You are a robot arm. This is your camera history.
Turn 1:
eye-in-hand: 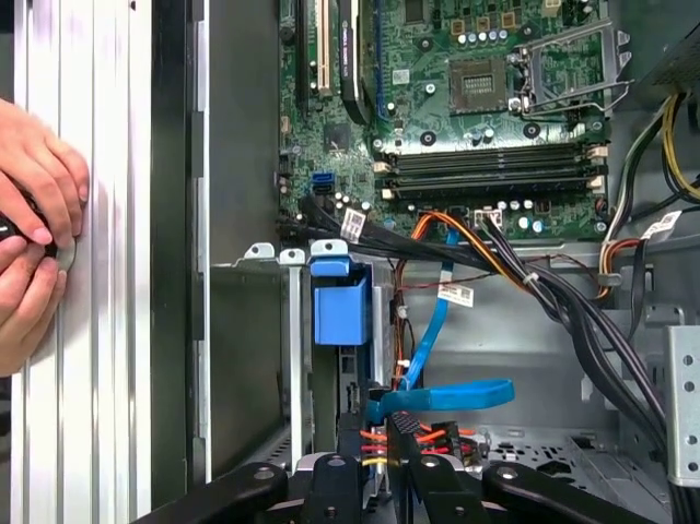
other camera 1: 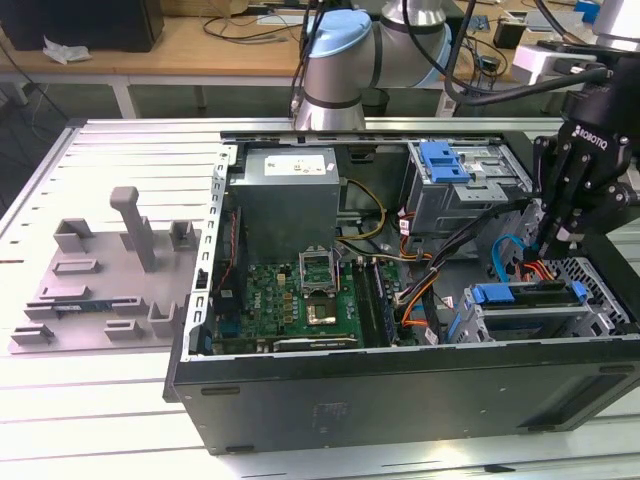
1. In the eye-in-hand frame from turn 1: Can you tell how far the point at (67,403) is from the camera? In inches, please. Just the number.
16.3
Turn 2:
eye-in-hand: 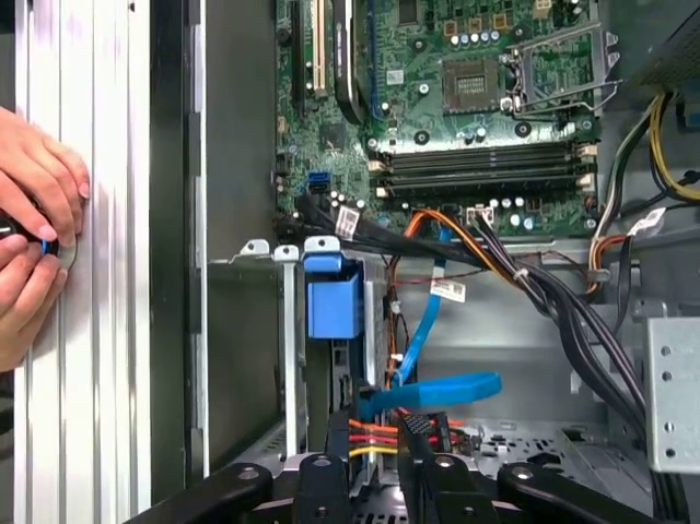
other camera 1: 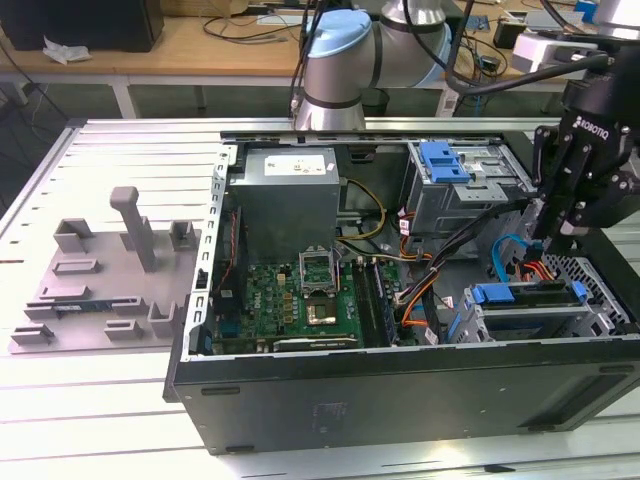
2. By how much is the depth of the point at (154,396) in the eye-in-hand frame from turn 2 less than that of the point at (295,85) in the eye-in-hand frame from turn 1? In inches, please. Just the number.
5.8
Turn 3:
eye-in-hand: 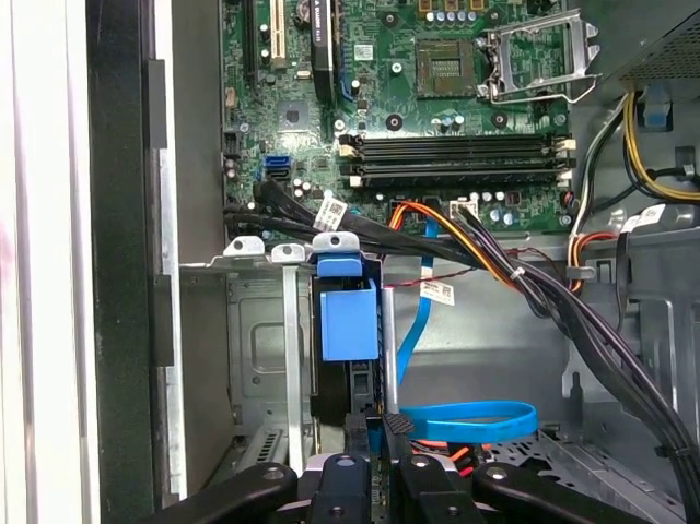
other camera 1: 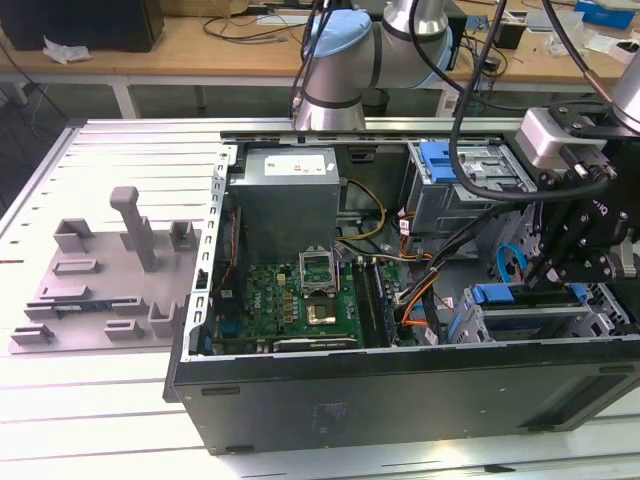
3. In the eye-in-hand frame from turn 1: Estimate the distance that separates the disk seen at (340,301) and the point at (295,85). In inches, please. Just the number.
9.0
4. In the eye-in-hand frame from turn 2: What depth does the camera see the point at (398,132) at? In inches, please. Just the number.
13.6
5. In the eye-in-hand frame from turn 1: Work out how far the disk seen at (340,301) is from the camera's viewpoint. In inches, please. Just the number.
7.8
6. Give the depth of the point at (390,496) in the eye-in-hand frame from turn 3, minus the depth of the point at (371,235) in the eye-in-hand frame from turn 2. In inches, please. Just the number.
-6.1
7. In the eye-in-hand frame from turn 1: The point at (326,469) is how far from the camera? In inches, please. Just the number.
4.2
